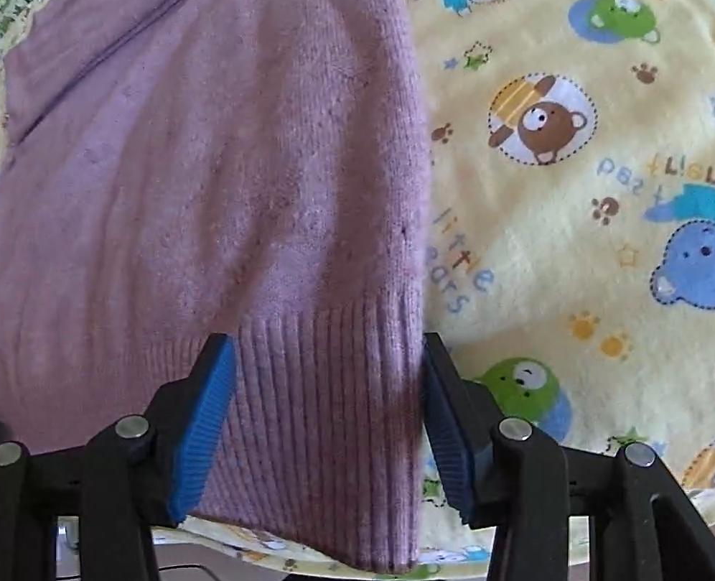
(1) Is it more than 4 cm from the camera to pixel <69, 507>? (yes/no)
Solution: Yes.
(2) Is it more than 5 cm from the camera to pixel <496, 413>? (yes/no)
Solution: Yes.
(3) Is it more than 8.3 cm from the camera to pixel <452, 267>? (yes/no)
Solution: Yes.
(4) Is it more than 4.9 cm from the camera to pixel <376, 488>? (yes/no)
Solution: Yes.
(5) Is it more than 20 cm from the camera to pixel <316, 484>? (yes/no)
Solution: No.
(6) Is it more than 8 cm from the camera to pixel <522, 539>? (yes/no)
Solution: No.
